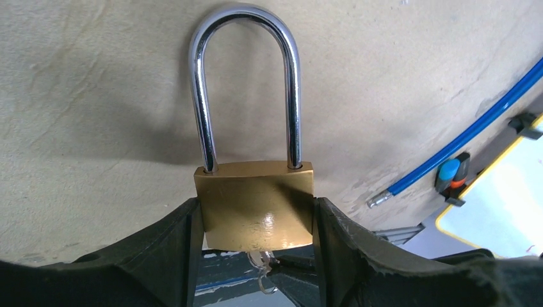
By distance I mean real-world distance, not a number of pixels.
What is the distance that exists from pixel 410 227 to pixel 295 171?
61.1cm

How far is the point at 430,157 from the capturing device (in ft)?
1.137

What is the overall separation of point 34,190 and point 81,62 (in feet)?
0.232

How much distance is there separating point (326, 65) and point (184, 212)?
107mm

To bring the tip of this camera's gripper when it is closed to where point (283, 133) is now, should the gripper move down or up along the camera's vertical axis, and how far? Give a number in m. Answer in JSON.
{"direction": "up", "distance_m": 0.039}

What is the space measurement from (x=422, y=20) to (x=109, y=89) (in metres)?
0.172

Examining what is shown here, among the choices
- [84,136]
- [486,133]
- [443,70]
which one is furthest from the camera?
[486,133]

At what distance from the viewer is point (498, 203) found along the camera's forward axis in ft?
1.457

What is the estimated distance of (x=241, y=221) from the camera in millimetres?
137

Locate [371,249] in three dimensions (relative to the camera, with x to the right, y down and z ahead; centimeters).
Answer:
(2.8, 2.7, 7.9)

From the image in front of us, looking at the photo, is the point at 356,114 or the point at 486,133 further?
the point at 486,133

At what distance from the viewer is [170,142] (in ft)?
0.469

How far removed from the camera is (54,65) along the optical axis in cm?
9.5

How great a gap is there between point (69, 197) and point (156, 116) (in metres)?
0.064

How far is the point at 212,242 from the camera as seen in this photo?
144 millimetres

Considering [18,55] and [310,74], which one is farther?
[310,74]

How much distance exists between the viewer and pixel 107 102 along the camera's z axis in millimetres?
113

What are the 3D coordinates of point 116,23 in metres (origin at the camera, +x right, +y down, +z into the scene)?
(-0.055, -0.046, 0.095)

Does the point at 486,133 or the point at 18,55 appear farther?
the point at 486,133

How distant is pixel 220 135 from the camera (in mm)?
156

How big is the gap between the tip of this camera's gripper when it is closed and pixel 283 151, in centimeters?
5.6

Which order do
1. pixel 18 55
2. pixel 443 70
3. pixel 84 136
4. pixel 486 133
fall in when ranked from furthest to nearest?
pixel 486 133 → pixel 443 70 → pixel 84 136 → pixel 18 55

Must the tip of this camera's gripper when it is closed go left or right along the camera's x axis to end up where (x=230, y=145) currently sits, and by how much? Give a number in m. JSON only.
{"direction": "left", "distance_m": 0.019}

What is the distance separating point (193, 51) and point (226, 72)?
2.2 cm

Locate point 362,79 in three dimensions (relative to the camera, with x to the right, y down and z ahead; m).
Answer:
(0.056, -0.049, 0.177)

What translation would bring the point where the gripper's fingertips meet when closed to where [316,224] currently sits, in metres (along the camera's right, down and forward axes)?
(0.028, 0.009, -0.010)

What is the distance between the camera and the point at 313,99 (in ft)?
0.556
